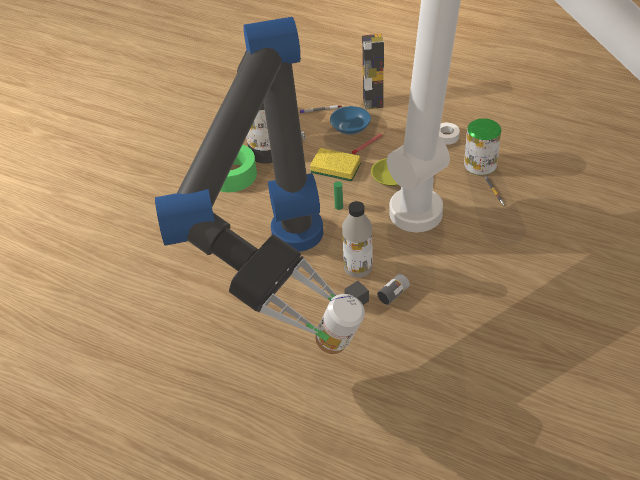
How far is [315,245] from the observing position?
1758 mm

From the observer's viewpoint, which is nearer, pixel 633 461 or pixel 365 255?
pixel 633 461

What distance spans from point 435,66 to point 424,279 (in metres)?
0.438

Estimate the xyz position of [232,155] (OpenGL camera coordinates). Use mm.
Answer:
(-152, 147, -1458)

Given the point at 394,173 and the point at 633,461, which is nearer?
the point at 633,461

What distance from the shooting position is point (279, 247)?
1.405 metres

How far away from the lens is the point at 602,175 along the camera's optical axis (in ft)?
6.133

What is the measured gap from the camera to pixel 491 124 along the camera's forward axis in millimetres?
1840

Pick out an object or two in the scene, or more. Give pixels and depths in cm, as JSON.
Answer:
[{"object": "jar", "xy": [340, 323], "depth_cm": 132.4}, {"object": "box", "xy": [373, 71], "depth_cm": 200.1}]

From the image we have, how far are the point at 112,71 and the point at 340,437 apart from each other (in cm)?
128.1

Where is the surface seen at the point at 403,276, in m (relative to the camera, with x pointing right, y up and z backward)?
(0.164, -0.072, -1.648)

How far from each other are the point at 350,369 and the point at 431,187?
0.433 metres

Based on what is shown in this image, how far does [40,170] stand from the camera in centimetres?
198.2

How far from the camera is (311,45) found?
7.518 feet

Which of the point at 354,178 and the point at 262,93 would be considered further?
the point at 354,178

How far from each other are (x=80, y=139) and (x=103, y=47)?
15.97 inches

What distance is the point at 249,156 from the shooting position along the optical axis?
190.3 centimetres

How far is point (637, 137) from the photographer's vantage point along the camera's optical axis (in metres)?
1.953
